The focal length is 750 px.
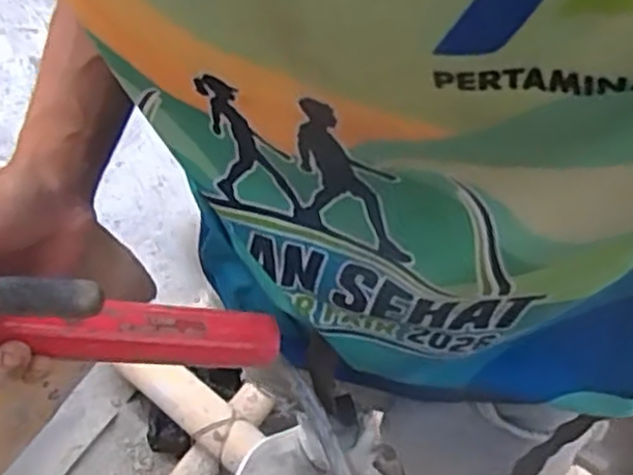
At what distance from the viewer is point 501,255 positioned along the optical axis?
0.262 meters

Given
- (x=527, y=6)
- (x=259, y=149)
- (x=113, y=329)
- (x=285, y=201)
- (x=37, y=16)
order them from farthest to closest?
1. (x=37, y=16)
2. (x=113, y=329)
3. (x=285, y=201)
4. (x=259, y=149)
5. (x=527, y=6)

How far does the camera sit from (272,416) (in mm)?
1392

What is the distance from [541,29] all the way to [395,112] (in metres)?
0.053

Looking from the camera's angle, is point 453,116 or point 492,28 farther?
point 453,116

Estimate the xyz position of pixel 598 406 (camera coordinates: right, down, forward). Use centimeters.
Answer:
(14.7, 8.9, 41.2)

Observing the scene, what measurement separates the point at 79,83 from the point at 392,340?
0.722ft

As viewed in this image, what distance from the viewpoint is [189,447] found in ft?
4.573

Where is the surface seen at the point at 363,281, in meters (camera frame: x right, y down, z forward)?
(0.019, 0.019, 0.324)

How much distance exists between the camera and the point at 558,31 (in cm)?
17.9

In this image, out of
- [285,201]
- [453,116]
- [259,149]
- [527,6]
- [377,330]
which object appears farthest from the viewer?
[377,330]

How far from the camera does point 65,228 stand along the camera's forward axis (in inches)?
15.79

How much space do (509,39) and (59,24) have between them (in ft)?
1.020

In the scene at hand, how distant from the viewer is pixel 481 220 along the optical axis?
262 mm

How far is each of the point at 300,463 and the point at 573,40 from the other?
1.147 metres

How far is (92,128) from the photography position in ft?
1.374

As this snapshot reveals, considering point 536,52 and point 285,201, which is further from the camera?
point 285,201

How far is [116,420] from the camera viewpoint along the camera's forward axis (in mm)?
1456

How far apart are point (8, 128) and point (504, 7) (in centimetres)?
119.6

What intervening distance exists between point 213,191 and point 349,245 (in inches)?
2.69

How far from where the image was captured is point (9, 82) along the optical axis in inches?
48.51

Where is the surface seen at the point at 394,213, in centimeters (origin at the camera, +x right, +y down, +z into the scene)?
(2.9, -0.9, 28.9)

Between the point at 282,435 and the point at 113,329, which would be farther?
the point at 282,435
